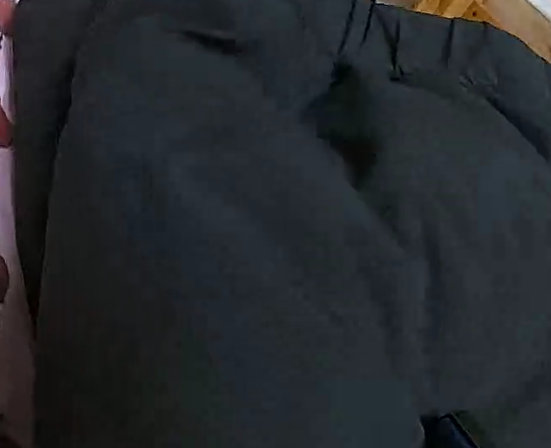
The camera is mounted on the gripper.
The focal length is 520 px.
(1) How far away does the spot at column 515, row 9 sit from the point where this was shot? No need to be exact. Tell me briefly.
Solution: Roughly 85 cm from the viewpoint.
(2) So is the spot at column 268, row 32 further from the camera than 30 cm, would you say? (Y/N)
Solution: N
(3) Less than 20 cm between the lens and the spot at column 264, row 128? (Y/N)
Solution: Y
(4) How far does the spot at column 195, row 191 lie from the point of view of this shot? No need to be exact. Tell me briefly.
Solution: The spot at column 195, row 191 sits about 10 cm away.
